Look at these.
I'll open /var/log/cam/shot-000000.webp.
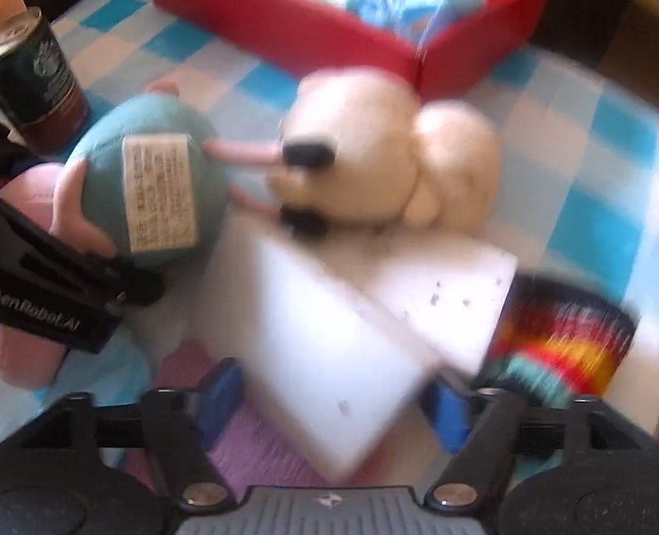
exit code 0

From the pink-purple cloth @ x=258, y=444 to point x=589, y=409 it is 13.7 centimetres.
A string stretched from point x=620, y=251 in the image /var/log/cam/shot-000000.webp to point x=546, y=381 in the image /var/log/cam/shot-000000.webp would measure 12.0 centimetres.
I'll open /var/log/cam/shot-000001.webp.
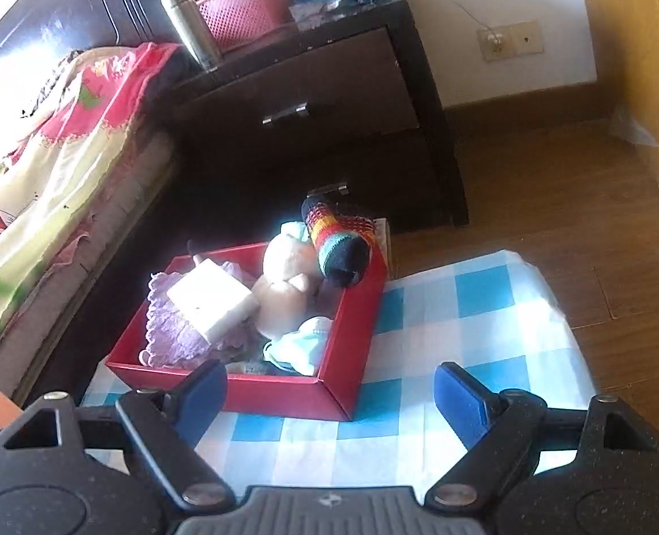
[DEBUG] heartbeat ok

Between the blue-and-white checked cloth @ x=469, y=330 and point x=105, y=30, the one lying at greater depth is point x=105, y=30.
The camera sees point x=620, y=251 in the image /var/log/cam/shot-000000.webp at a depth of 21.2 centimetres.
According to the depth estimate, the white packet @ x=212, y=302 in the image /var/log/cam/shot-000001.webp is 39.2 centimetres from the camera.
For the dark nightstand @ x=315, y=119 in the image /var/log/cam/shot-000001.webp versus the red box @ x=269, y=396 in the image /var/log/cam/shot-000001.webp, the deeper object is the dark nightstand.
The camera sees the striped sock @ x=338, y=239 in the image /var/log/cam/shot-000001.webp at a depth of 36.5 centimetres.
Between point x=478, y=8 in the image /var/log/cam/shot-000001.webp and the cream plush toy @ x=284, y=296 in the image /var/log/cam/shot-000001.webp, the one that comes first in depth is the cream plush toy @ x=284, y=296 in the image /var/log/cam/shot-000001.webp.
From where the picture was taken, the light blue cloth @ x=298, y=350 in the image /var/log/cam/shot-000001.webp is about 35.1 centimetres away.
